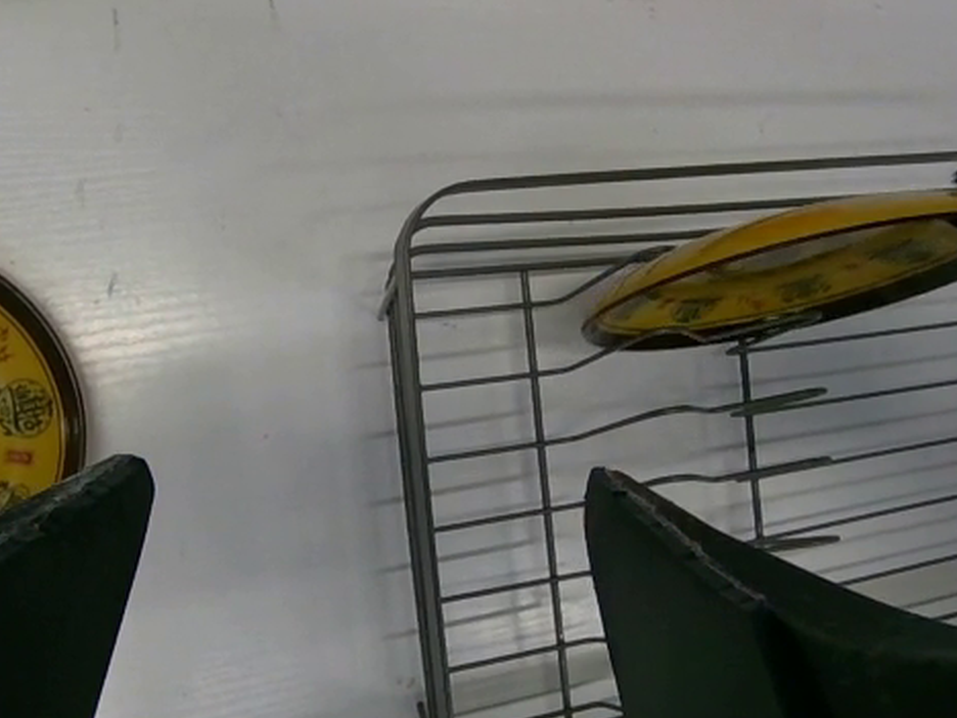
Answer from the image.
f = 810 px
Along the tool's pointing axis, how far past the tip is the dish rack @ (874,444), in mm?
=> About 167 mm
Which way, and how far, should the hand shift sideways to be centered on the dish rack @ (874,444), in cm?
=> 25.9 cm right
